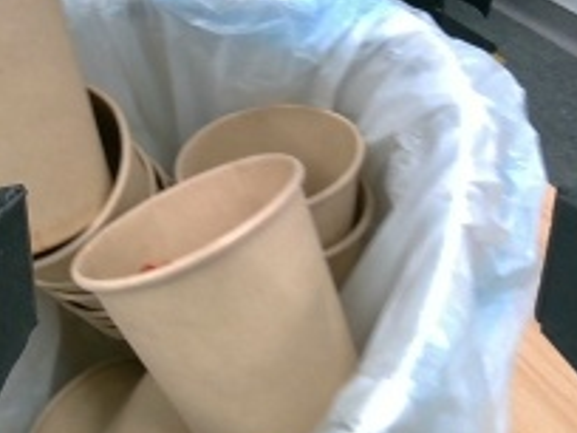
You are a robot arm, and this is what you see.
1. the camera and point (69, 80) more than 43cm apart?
No
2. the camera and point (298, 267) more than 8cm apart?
Yes
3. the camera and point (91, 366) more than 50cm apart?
No
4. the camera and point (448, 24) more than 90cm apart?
Yes
